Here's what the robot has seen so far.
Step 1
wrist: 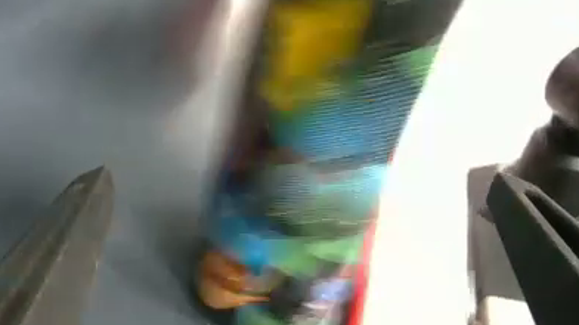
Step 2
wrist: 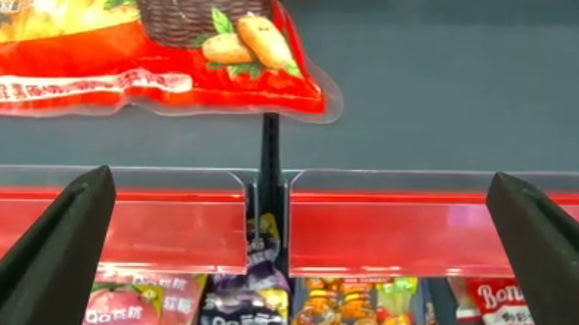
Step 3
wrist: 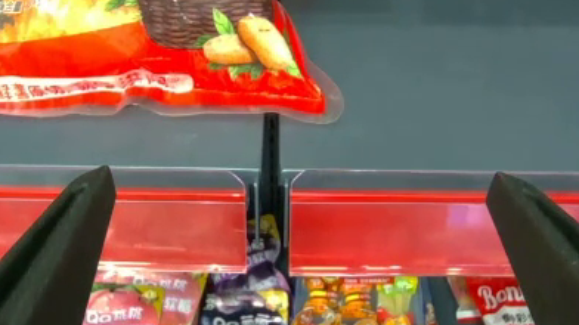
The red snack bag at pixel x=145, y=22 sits 0.20 m from the camera.
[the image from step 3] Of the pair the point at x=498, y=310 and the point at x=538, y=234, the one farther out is the point at x=498, y=310.
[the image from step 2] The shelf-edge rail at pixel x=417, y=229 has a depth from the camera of 0.19 m.
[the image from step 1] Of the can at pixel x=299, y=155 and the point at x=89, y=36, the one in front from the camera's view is the can at pixel x=299, y=155.
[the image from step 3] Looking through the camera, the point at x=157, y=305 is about 0.52 m away.
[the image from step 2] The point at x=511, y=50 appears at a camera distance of 0.26 m.
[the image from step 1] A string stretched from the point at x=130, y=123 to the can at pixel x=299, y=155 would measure 0.17 m.
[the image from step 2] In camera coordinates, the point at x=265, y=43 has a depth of 0.21 m.
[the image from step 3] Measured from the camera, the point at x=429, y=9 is 0.29 m away.
